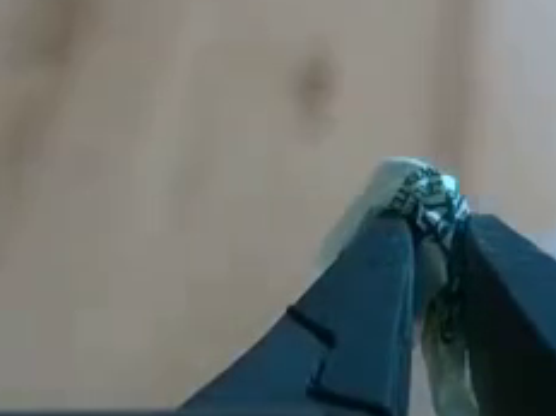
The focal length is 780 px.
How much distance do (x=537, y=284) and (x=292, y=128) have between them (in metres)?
0.128

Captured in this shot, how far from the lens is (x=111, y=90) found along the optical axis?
0.642ft

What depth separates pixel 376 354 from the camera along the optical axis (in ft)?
0.224

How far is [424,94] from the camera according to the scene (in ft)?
0.713

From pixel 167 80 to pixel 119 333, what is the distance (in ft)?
0.204

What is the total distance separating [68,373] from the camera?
180mm

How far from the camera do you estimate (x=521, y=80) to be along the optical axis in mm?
227

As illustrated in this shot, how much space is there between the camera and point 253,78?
0.206 m

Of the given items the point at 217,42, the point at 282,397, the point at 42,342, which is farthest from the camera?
the point at 217,42

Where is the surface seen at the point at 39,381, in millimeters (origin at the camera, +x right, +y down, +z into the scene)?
(-50, 36, 179)

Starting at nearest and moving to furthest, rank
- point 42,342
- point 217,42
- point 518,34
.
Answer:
point 42,342
point 217,42
point 518,34

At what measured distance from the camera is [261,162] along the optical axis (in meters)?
0.201

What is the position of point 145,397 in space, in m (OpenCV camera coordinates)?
(-0.028, 0.041, 0.183)

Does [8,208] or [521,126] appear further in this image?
[521,126]

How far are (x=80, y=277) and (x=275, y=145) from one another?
0.185 ft

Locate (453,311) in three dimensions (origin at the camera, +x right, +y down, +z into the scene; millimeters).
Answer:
(25, 14, 109)

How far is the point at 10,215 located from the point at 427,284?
0.110 m

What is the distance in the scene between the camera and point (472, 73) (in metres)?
0.223

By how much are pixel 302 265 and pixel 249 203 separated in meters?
0.020

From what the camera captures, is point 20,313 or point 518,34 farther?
point 518,34

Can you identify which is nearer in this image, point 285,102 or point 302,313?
point 302,313

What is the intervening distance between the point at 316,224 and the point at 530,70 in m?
0.085

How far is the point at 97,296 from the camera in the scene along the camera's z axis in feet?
0.608
